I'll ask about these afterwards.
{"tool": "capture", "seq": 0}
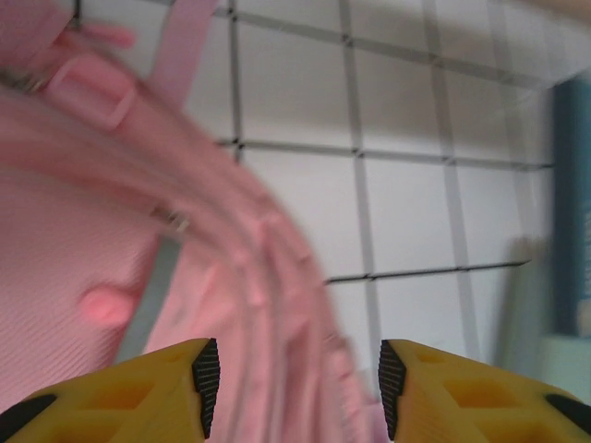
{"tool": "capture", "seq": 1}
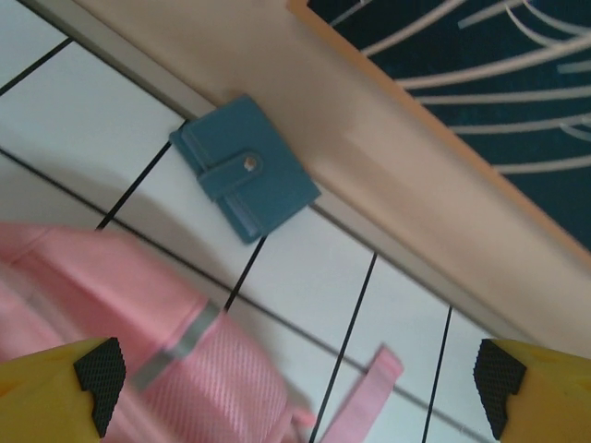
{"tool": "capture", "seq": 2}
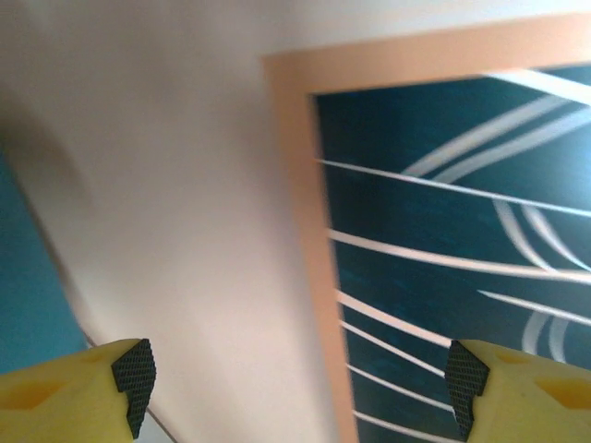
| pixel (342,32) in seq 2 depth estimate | 8 centimeters |
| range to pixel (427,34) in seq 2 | 8 centimeters |
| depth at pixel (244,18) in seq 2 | 8 centimeters |
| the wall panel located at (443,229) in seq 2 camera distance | 11 centimeters |
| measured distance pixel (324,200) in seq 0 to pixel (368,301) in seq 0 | 9 centimeters |
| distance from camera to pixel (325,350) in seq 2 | 16 centimeters |
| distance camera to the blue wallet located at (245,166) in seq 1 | 28 centimeters |
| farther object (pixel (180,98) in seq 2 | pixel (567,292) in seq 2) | pixel (567,292) in seq 2 |
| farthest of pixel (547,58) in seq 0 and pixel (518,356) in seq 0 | pixel (547,58) in seq 0 |
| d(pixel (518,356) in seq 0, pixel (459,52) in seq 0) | 30 centimeters |
